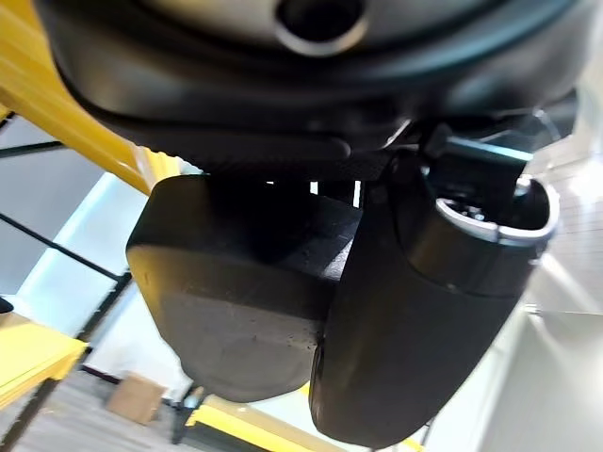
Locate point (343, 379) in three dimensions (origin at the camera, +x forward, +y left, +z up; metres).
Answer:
(0.079, -0.008, -0.040)

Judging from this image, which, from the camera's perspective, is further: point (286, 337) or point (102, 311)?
point (102, 311)

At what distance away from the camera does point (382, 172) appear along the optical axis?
0.192ft

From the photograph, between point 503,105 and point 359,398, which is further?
point 359,398

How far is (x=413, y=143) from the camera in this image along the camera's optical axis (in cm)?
5.4

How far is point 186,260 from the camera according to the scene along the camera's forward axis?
8.0 centimetres

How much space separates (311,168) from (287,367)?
75 mm

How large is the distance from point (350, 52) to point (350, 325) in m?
0.06

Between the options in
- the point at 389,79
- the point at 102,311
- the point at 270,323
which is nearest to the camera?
the point at 389,79

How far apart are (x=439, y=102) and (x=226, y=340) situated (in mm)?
94

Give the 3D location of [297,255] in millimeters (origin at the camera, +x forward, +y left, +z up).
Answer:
(79, 5, -5)

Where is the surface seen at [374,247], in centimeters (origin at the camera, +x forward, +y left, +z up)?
(6.0, -1.3, -0.2)

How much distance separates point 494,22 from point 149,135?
6.1cm

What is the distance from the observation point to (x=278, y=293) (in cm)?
8.1

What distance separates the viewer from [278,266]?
7.7cm

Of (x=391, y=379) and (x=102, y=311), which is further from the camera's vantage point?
(x=102, y=311)

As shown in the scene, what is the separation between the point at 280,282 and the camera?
0.08 m

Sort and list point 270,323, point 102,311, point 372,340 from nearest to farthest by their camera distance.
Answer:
1. point 372,340
2. point 270,323
3. point 102,311

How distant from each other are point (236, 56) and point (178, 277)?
0.06 m

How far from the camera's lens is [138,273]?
8.8cm

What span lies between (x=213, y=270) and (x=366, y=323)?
0.04 meters

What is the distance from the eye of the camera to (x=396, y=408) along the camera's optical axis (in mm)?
83

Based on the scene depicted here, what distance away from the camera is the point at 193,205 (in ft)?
0.28
